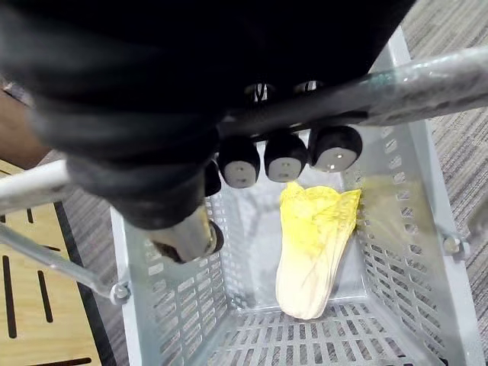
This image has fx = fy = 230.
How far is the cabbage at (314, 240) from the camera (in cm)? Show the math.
Real span: about 17.5 cm
Opposite edges: (306, 320), (321, 186)
Apparent span = sqrt((321 - 306)^2 + (320 - 186)^2) = 135 px
Depth = focal length * real span / apparent span = 230 * 17.5 / 135 = 29.8 cm
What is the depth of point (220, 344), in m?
0.27
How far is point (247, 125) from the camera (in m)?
0.08
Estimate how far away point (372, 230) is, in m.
0.26
